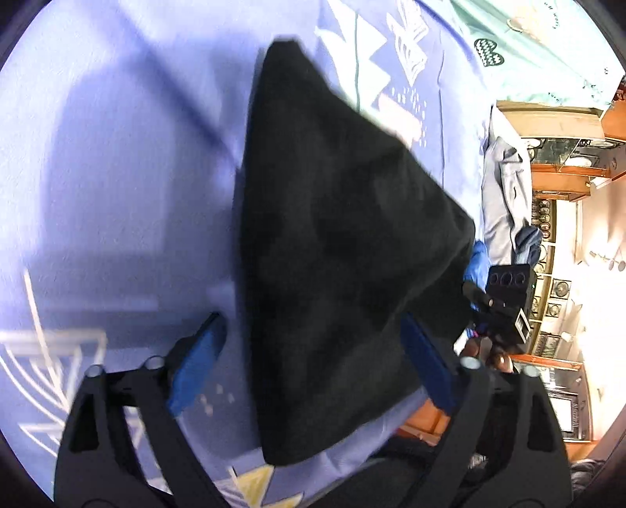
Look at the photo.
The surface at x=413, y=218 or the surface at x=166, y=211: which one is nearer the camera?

surface at x=166, y=211

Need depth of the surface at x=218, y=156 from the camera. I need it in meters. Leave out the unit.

0.14

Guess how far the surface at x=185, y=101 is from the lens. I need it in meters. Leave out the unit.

0.11

